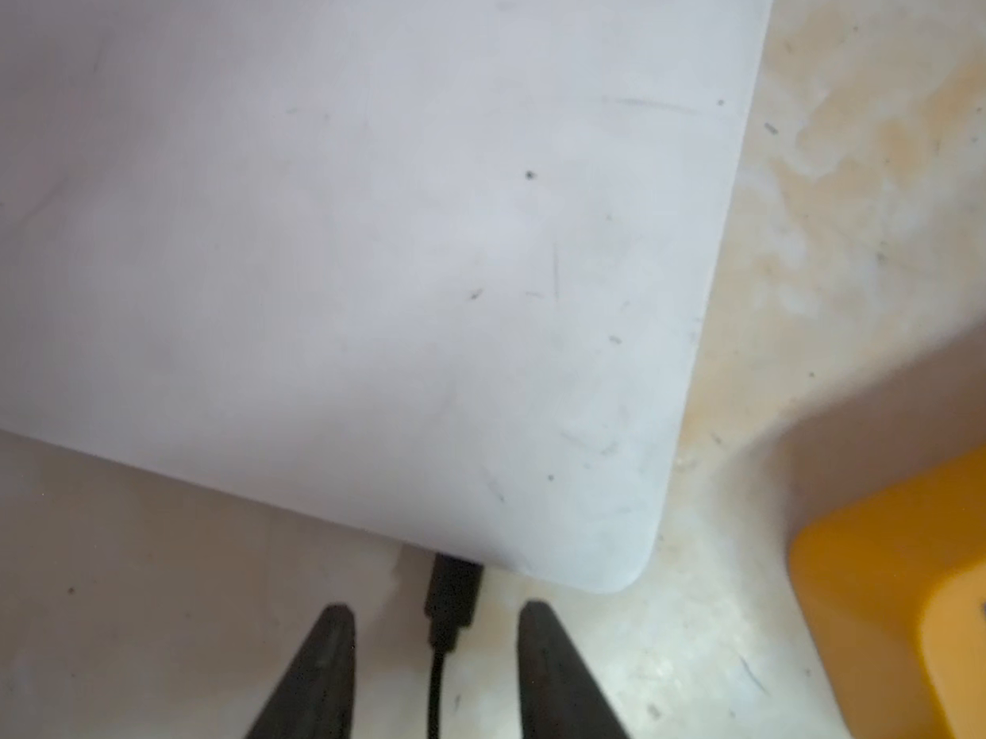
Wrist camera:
In this image, the depth of the plug at column 453, row 591 is roughly 0.10 m.
